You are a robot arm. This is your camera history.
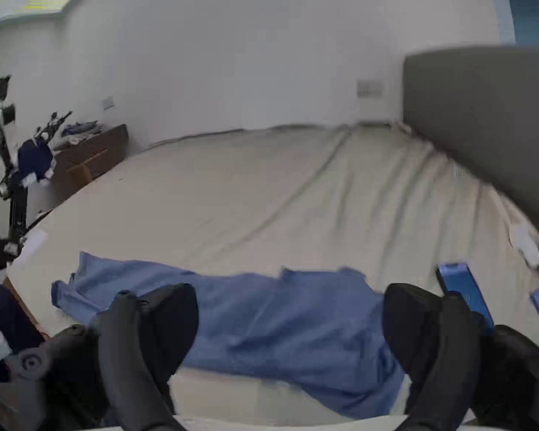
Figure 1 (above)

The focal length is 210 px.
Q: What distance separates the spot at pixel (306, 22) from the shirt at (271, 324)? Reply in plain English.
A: A straight line from the spot at pixel (306, 22) to the shirt at (271, 324) would be 1507 millimetres long.
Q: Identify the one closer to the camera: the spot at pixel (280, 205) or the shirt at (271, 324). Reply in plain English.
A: Out of the spot at pixel (280, 205) and the shirt at (271, 324), closest to the camera is the shirt at (271, 324).
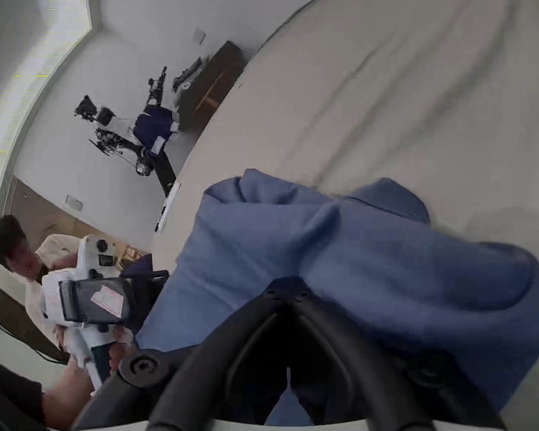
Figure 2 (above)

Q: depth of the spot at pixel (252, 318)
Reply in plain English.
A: The picture puts the spot at pixel (252, 318) at a depth of 76 millimetres.
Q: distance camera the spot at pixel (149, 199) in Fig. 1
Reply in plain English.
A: The depth of the spot at pixel (149, 199) in Fig. 1 is 677 millimetres.
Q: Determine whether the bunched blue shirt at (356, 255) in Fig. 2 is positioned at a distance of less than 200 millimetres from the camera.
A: Yes
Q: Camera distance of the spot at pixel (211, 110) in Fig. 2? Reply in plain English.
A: The spot at pixel (211, 110) in Fig. 2 appears at a camera distance of 1381 millimetres.
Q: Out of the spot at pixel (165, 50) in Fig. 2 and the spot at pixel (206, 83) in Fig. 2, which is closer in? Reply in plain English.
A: Checking the spot at pixel (165, 50) in Fig. 2 against the spot at pixel (206, 83) in Fig. 2, the one with less depth is the spot at pixel (206, 83) in Fig. 2.
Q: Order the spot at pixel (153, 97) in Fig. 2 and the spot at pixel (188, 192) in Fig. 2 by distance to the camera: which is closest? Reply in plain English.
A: Checking the spot at pixel (153, 97) in Fig. 2 against the spot at pixel (188, 192) in Fig. 2, the one with less depth is the spot at pixel (188, 192) in Fig. 2.
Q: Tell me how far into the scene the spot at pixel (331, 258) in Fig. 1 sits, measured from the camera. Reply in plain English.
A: Relative to the camera, the spot at pixel (331, 258) in Fig. 1 sits at a depth of 371 millimetres.
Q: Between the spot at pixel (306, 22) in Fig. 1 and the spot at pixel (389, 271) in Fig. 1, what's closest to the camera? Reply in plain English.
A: Looking at the spot at pixel (306, 22) in Fig. 1 and the spot at pixel (389, 271) in Fig. 1, what sits nearer the lens is the spot at pixel (389, 271) in Fig. 1.
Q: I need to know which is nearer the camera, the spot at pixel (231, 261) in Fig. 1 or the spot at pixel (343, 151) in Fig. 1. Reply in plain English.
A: Comparing how far the spot at pixel (231, 261) in Fig. 1 and the spot at pixel (343, 151) in Fig. 1 are from the camera, the nearer is the spot at pixel (231, 261) in Fig. 1.
